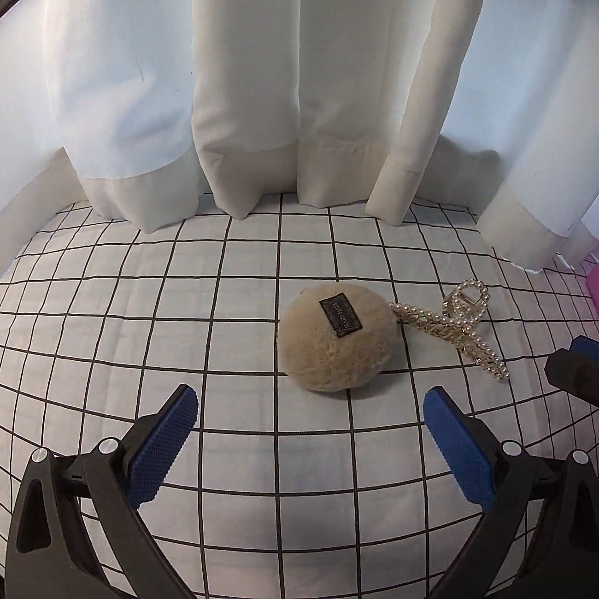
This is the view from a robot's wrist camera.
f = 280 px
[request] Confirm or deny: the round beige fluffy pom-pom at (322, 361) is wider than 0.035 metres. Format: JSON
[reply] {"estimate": true}
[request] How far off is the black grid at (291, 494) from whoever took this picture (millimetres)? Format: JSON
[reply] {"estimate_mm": 142}
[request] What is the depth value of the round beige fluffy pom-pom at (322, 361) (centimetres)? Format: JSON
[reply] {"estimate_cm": 15.3}
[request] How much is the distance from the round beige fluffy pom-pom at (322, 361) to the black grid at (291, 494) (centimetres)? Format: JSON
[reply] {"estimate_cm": 8.4}
